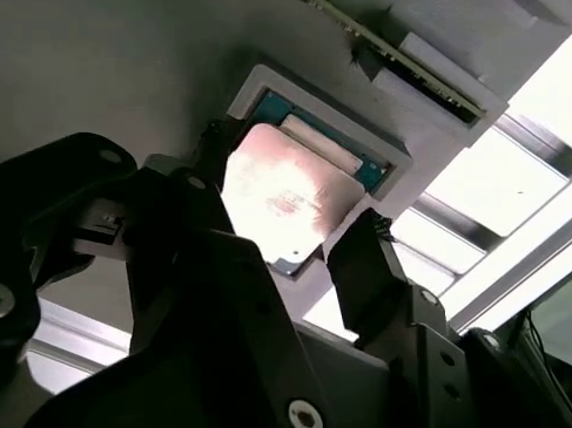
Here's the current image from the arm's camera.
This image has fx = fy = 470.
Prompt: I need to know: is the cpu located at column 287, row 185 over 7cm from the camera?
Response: yep

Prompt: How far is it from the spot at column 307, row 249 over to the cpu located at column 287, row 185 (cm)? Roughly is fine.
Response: approximately 3cm

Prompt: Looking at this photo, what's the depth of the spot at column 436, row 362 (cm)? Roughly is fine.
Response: approximately 9cm

